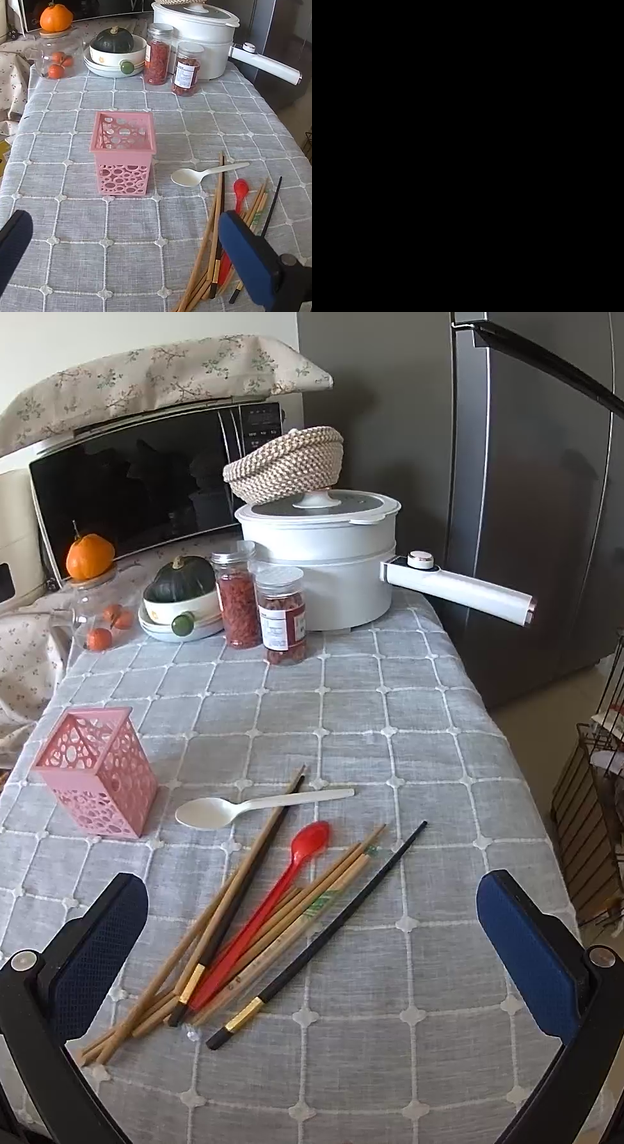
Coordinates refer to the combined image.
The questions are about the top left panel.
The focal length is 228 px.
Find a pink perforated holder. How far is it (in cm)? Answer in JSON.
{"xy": [123, 153], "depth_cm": 25.9}
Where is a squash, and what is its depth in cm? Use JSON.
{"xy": [113, 41], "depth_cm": 50.9}
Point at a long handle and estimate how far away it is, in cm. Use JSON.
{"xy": [269, 66], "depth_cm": 45.9}
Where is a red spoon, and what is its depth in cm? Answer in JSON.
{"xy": [239, 192], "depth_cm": 31.7}
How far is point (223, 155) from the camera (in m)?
0.383
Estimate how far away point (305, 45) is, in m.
0.695
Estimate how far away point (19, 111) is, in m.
0.643
